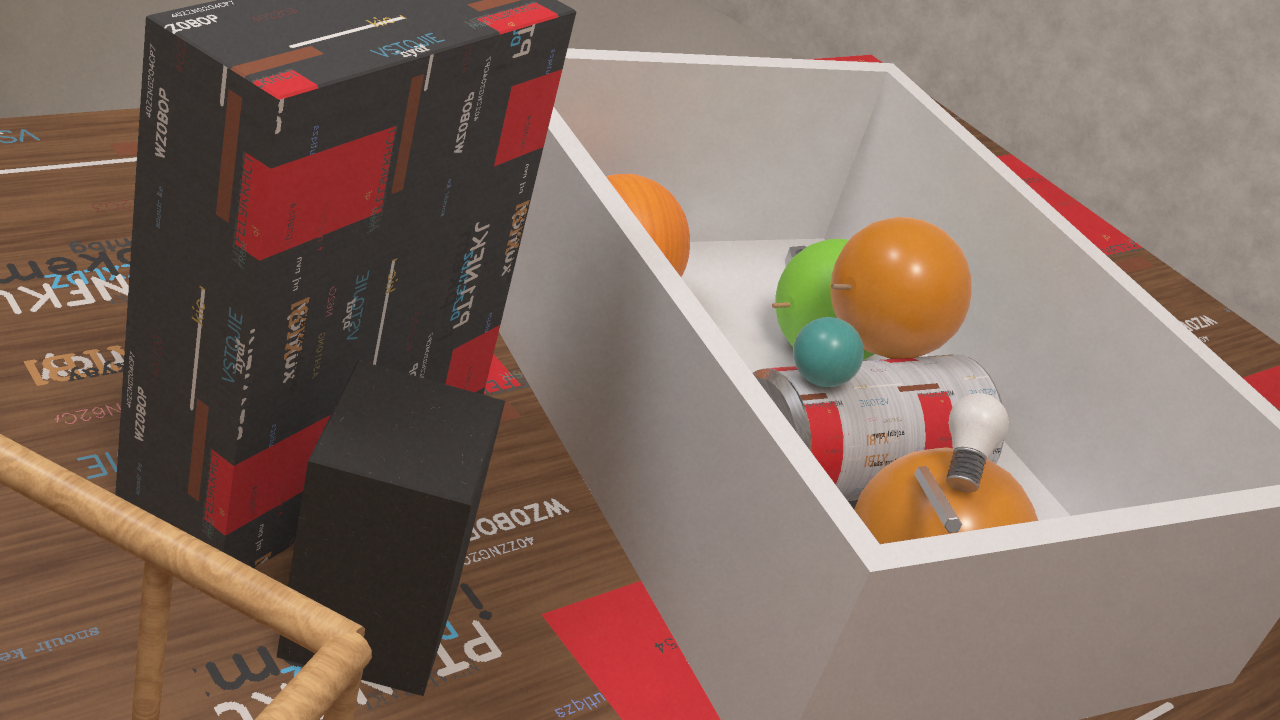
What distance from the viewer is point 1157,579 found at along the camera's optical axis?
58.0cm

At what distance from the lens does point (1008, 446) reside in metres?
0.785

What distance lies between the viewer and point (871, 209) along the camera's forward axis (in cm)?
87.8

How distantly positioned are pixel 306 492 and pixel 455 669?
0.355 ft

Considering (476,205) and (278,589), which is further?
(476,205)

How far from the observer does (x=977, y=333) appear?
0.802 m

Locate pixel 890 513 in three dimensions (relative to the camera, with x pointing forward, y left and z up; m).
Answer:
(0.609, -0.104, -0.064)

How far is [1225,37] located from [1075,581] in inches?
101.67

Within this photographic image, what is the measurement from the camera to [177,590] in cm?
56.3

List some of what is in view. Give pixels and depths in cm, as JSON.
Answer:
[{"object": "ball", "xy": [828, 352], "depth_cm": 64.3}]

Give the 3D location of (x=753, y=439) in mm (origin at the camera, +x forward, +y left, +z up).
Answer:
(547, -43, -30)

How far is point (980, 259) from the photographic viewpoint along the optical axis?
0.796 meters

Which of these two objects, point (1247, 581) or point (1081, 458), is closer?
point (1247, 581)

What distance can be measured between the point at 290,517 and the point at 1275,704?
0.453 m

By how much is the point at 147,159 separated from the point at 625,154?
1.177 feet

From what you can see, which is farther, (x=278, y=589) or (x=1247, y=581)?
(x=1247, y=581)

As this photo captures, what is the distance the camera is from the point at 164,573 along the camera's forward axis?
331 millimetres

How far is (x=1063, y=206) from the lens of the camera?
1.062 m
